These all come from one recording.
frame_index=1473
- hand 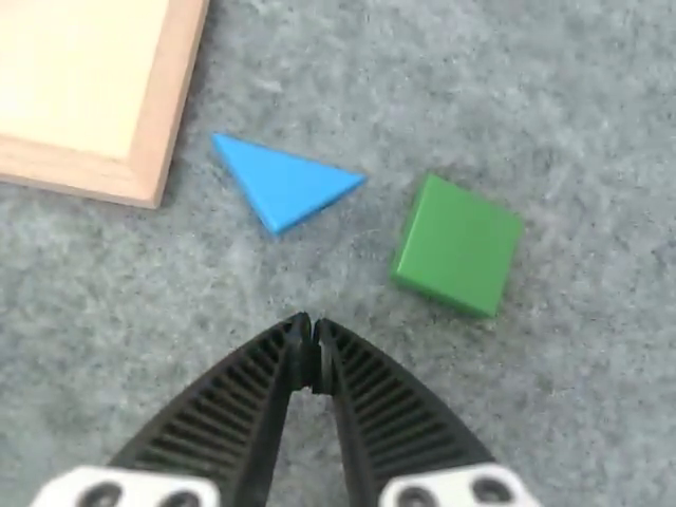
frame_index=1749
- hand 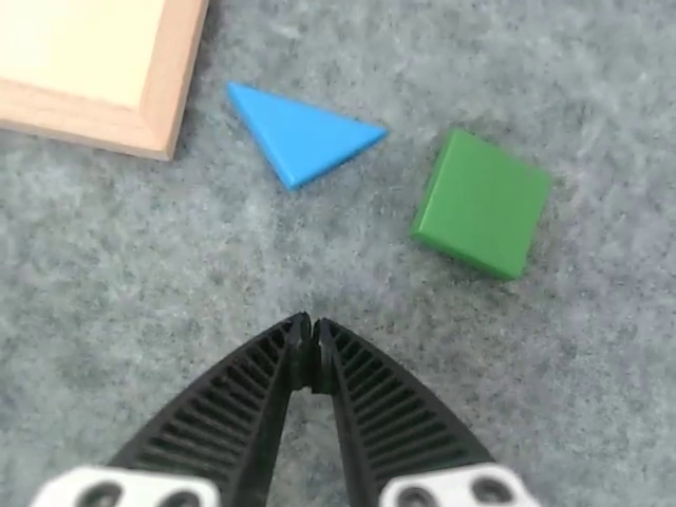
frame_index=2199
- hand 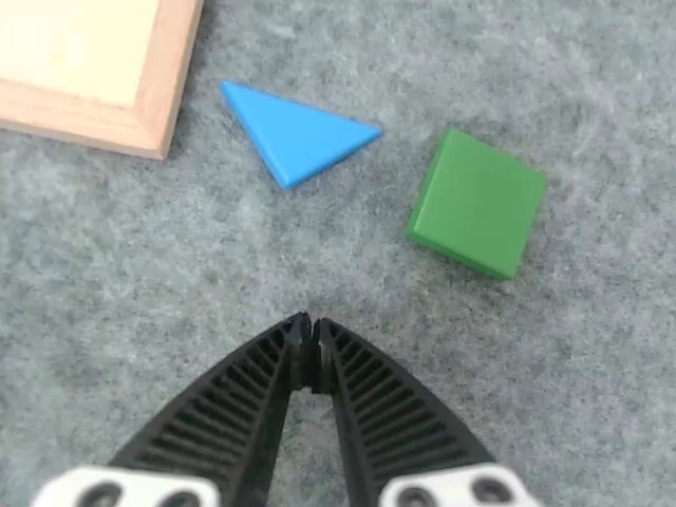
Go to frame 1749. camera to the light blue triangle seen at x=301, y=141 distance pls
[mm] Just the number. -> 137
